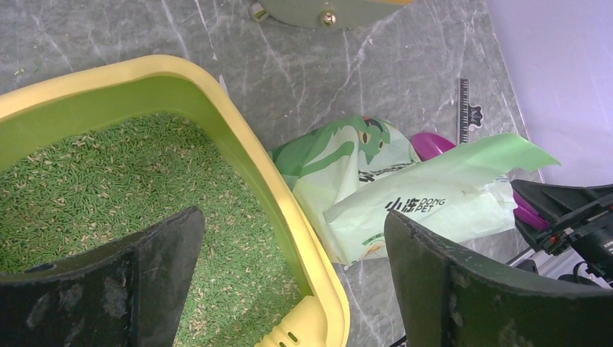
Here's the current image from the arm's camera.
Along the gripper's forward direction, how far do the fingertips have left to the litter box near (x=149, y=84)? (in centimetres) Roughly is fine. 13cm
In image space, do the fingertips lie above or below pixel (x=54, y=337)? Above
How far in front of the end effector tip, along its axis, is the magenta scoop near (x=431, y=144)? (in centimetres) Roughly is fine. 27cm
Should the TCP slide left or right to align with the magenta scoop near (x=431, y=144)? Right
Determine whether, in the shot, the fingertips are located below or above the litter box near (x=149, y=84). Below
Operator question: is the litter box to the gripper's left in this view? Yes
